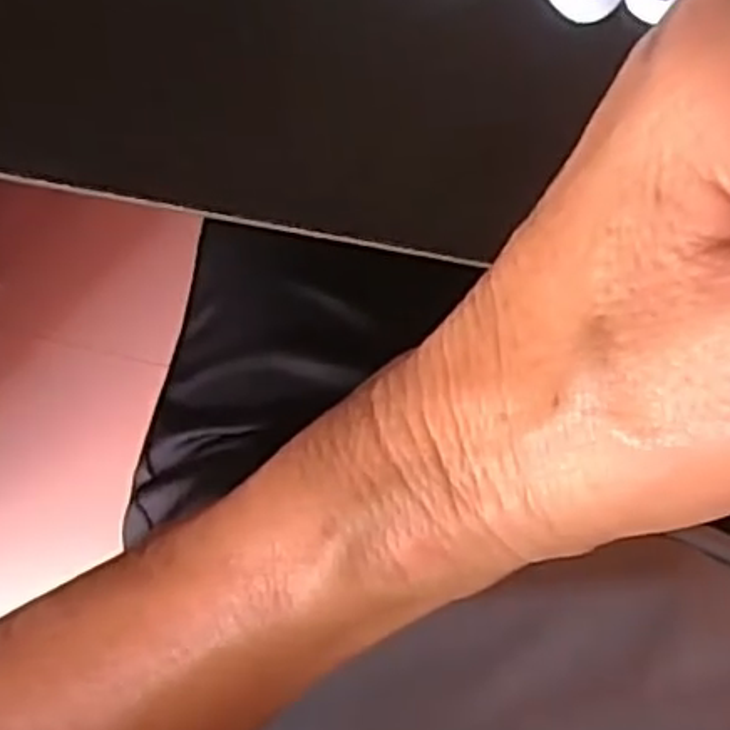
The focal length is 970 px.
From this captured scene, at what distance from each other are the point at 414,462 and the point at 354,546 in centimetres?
1.6

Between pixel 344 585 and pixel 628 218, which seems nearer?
pixel 628 218

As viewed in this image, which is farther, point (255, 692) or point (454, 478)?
point (255, 692)

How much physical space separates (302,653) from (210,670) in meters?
0.016

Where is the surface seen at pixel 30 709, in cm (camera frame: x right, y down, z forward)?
(-6.1, 6.3, 18.1)

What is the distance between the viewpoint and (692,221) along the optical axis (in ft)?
0.390

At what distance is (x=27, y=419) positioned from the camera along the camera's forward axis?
1.109 metres

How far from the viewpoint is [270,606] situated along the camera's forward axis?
0.532ft

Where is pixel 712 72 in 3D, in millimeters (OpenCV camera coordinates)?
(43, -36, 118)

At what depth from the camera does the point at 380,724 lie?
26.5 centimetres

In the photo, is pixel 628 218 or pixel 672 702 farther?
pixel 672 702

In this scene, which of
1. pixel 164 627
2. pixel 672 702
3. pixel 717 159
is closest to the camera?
pixel 717 159

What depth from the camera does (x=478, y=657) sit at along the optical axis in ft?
0.866

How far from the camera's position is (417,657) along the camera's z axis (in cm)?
26.8

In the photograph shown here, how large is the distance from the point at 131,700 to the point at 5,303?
80.2 cm

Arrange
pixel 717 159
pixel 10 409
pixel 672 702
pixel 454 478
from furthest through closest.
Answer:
1. pixel 10 409
2. pixel 672 702
3. pixel 454 478
4. pixel 717 159

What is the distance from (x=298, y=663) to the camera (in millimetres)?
174

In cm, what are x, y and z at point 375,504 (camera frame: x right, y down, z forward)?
(0.2, 2.2, 15.3)

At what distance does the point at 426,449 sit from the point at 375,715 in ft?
0.465

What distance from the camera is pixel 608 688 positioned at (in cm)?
25.0

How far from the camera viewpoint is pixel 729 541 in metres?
0.322

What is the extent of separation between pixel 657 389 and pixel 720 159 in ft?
0.096

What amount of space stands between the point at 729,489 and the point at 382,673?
16.5 cm
